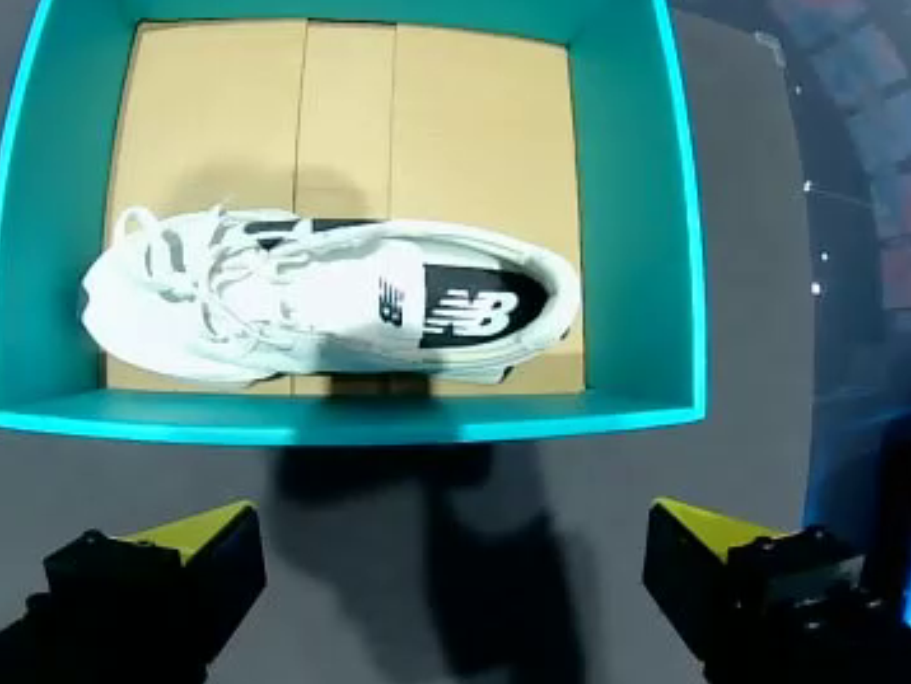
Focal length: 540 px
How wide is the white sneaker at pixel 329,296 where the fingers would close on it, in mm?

About 77mm

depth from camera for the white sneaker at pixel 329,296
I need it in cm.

About 26.8cm

